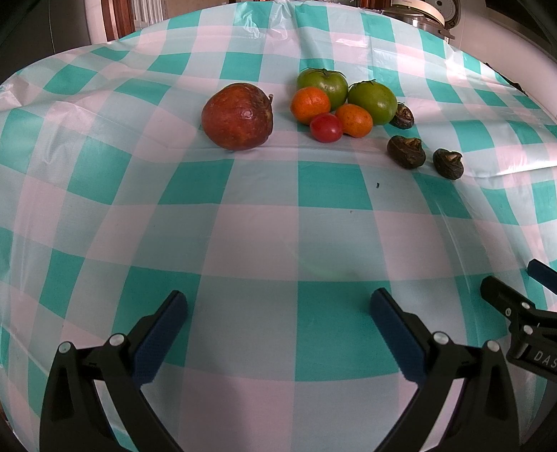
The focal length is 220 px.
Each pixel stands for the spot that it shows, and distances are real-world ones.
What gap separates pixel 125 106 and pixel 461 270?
0.33m

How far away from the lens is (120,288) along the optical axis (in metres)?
0.12

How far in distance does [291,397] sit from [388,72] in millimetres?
406

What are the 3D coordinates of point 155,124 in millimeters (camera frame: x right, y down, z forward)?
(-127, -105, 185)

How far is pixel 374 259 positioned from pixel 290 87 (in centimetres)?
26.5

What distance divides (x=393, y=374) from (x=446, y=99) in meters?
0.39

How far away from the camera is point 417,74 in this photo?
250 mm

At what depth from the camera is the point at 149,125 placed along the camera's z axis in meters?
0.18

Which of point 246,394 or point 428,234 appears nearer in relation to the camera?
point 246,394

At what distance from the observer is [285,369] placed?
0.09 meters

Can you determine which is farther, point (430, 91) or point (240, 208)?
point (430, 91)

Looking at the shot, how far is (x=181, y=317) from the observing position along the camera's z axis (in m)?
0.10

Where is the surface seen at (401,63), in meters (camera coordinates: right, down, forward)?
(0.198, -0.268, 0.245)

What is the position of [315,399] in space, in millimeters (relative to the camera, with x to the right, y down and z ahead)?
(18, 84, 82)

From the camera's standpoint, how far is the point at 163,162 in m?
0.19

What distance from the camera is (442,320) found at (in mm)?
101

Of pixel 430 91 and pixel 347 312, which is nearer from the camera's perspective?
pixel 347 312

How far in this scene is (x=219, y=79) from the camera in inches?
10.12

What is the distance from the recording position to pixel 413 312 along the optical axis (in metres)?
0.11

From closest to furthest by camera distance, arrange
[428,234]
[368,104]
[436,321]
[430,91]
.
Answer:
[436,321], [428,234], [368,104], [430,91]

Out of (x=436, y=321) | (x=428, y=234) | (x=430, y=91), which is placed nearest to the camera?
(x=436, y=321)

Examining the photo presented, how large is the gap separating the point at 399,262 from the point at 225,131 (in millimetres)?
164

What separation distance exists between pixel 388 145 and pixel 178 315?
0.754ft
